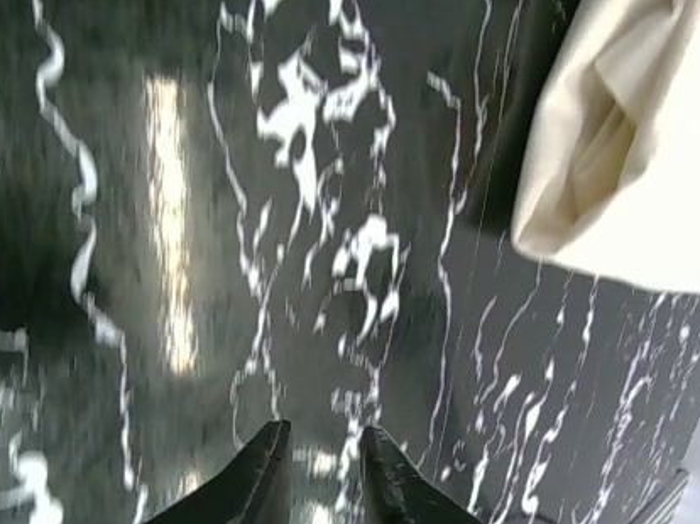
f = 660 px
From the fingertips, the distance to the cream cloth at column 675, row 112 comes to 17 cm.
